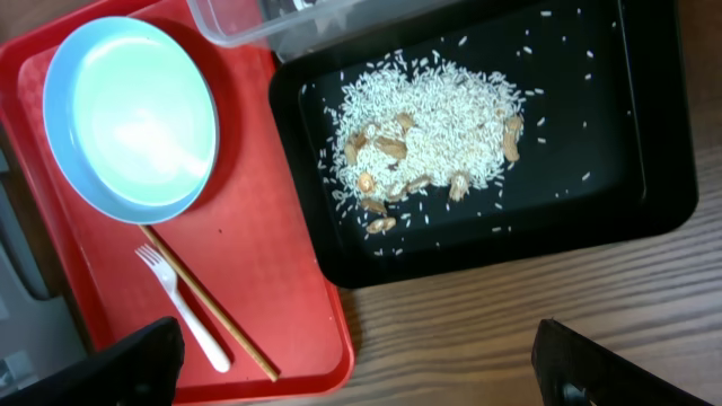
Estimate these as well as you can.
Please say distance from gripper finger tip until the chopstick seen at (176, 265). A rough figure will do. -> The fingertips are 337 mm from the chopstick seen at (176, 265).
Are my finger tips less than 200 mm off from the black tray seen at (633, 202)? -> No.
